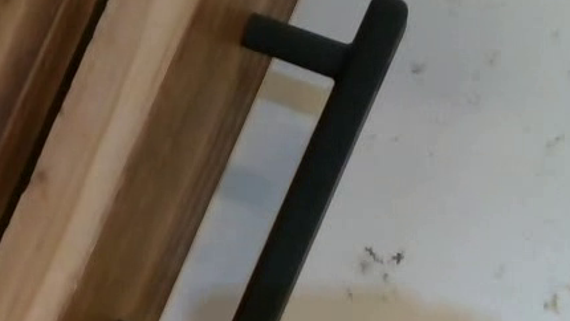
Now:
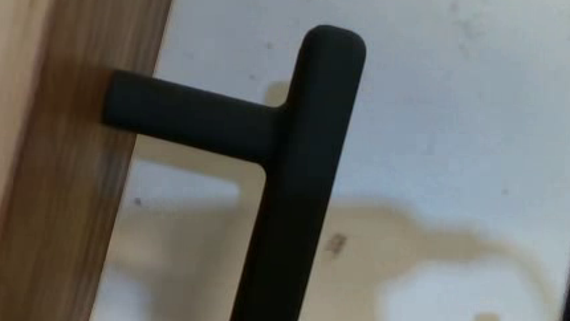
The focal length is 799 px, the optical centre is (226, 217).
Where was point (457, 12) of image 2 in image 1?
out of view
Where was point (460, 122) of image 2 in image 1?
out of view
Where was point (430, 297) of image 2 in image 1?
out of view
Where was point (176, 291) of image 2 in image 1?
out of view
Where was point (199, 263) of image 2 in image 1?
out of view
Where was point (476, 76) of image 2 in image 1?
out of view
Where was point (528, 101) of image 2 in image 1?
out of view
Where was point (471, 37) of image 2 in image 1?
out of view
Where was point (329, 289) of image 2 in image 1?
out of view
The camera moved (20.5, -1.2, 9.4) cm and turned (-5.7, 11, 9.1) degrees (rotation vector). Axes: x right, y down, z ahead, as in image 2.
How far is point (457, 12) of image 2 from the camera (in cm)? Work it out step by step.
Same point in image 1: out of view, so can't triangulate
Depth ≈ 24.7 cm
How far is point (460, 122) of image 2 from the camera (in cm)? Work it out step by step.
Same point in image 1: out of view, so can't triangulate
Depth ≈ 24.6 cm
